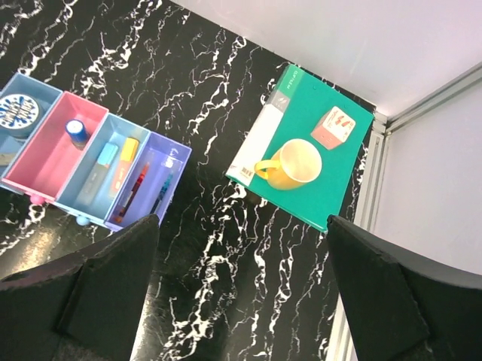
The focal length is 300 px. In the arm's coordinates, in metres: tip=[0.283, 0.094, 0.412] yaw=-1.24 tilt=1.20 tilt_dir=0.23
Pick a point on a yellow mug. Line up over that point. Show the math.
Yellow mug: at (295, 165)
Going straight down, the gripper lands at: (183, 264)
Gap right in the image: about 0.202 m
Gap up in the image: about 0.185 m
Image right, in the arm's axes = (cos(yaw), sin(yaw)) = (cos(-1.24), sin(-1.24)) = (0.325, -0.946)
Image up, in the arm's axes = (-sin(yaw), cos(yaw)) = (0.946, 0.325)
Move = gap right * image right + gap up * image up = 0.202 * (0.325, -0.946) + 0.185 * (0.946, 0.325) = (0.241, -0.131) m
New position = tip + move = (0.283, 0.094) + (0.241, -0.131) = (0.524, -0.037) m
Length of the move = sqrt(0.241^2 + (-0.131)^2) = 0.274 m
Lined up before the move (within 0.02 m)? 0.274 >= 0.02, so no
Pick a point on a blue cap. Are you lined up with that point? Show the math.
Blue cap: at (76, 129)
Going straight down, the gripper lands at: (183, 264)
Gap right in the image: about -0.184 m
Gap up in the image: about 0.198 m
Image right, in the arm's axes = (cos(yaw), sin(yaw)) = (cos(-1.24), sin(-1.24)) = (0.325, -0.946)
Image up, in the arm's axes = (-sin(yaw), cos(yaw)) = (0.946, 0.325)
Move = gap right * image right + gap up * image up = -0.184 * (0.325, -0.946) + 0.198 * (0.946, 0.325) = (0.128, 0.238) m
New position = tip + move = (0.283, 0.094) + (0.128, 0.238) = (0.411, 0.332) m
Length of the move = sqrt(0.128^2 + 0.238^2) = 0.270 m
Lined up (within 0.02 m)? 0.270 >= 0.02, so no
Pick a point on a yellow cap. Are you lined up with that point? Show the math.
Yellow cap: at (131, 144)
Going straight down, the gripper lands at: (183, 264)
Gap right in the image: about -0.106 m
Gap up in the image: about 0.203 m
Image right, in the arm's axes = (cos(yaw), sin(yaw)) = (cos(-1.24), sin(-1.24)) = (0.325, -0.946)
Image up, in the arm's axes = (-sin(yaw), cos(yaw)) = (0.946, 0.325)
Move = gap right * image right + gap up * image up = -0.106 * (0.325, -0.946) + 0.203 * (0.946, 0.325) = (0.158, 0.166) m
New position = tip + move = (0.283, 0.094) + (0.158, 0.166) = (0.441, 0.260) m
Length of the move = sqrt(0.158^2 + 0.166^2) = 0.229 m
Lined up (within 0.02 m)? 0.229 >= 0.02, so no
